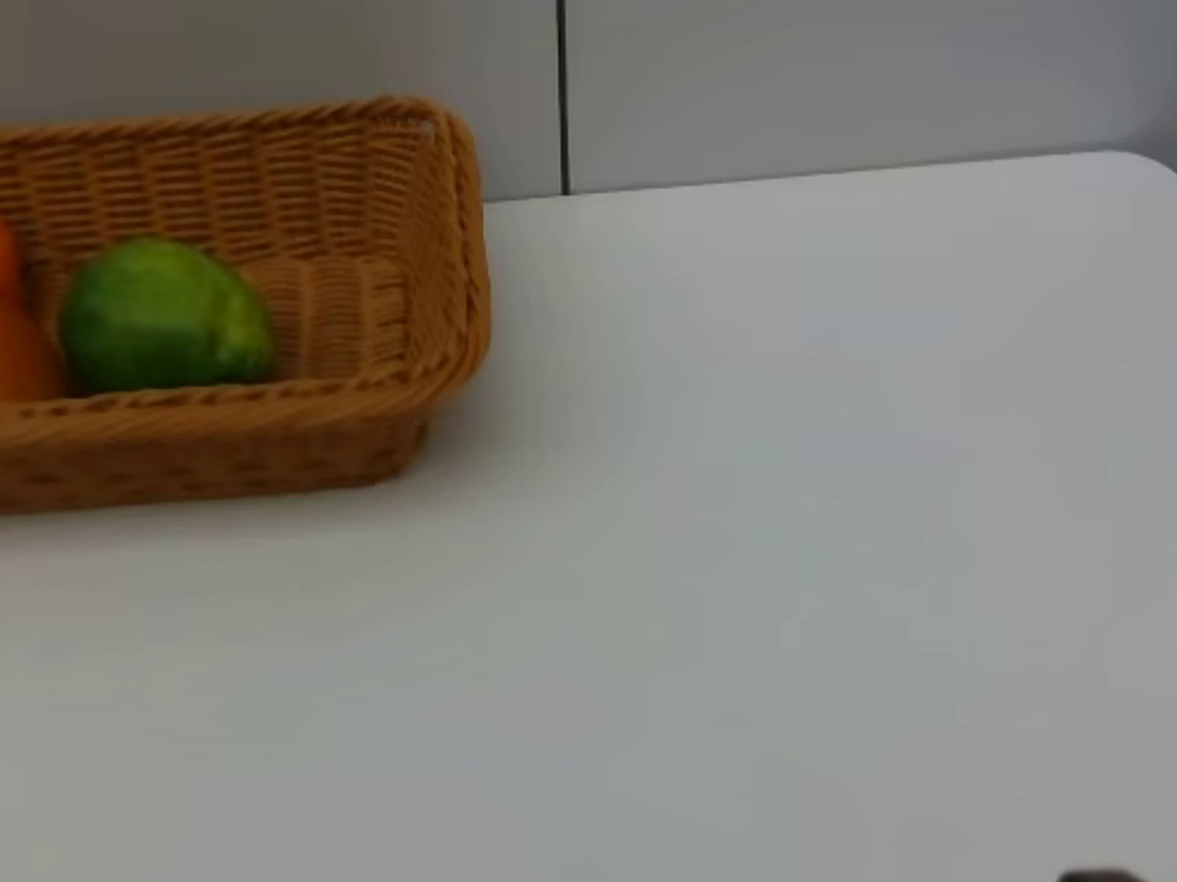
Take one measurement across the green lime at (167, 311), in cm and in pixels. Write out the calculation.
Real size ≈ 7.7 cm
Opposite edges: (60, 319), (265, 305)
Size in the image = √((265 − 60)² + (319 − 305)²) = 205 px
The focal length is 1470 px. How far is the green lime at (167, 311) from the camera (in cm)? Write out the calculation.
Depth = focal length × real size / size in the image = 1470 × 7.7 / 205 = 55.2 cm
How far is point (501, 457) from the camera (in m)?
0.58
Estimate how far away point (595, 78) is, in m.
0.67
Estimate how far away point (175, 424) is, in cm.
50.4
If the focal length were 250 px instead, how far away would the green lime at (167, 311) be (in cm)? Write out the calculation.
Depth = focal length × real size / size in the image = 250 × 7.7 / 205 = 9.4 cm
